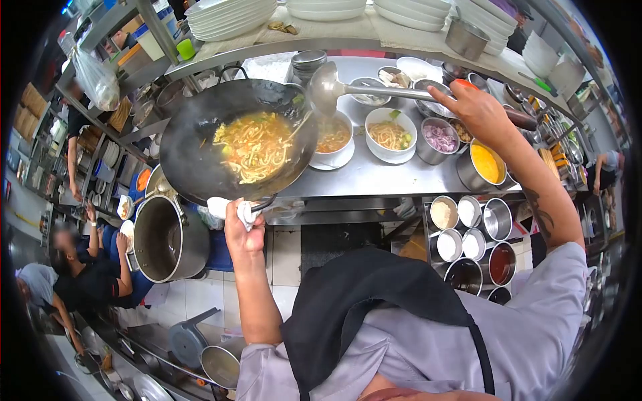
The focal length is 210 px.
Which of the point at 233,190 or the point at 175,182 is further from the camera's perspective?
the point at 233,190

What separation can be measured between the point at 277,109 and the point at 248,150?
6.78 inches

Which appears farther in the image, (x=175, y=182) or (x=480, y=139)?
(x=175, y=182)

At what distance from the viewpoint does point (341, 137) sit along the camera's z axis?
2.195 feet

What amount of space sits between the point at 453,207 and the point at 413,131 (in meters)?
0.329

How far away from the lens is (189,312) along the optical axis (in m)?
1.275

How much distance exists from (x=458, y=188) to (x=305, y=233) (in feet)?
3.394

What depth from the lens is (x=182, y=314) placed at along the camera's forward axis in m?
1.252

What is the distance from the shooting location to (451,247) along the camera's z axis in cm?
64.1

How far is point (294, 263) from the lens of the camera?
1.391 m

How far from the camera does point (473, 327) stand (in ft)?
0.523

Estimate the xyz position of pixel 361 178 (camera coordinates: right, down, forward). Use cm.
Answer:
(13.9, -6.3, 71.3)

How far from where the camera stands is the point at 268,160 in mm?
547

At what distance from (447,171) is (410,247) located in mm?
448

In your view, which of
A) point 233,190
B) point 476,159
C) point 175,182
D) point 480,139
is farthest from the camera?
point 476,159

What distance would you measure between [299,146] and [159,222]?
0.869m

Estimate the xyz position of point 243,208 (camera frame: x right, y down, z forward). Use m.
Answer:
(-0.141, 0.022, 0.357)

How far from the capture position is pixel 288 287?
1318 mm

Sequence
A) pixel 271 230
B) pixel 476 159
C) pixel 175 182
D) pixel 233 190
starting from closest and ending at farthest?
pixel 175 182 < pixel 233 190 < pixel 476 159 < pixel 271 230

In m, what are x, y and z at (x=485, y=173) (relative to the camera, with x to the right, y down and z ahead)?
(0.618, -0.086, 0.598)

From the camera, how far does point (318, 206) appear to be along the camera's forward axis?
3.428ft

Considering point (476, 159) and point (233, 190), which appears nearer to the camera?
point (233, 190)

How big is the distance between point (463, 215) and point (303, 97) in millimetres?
703
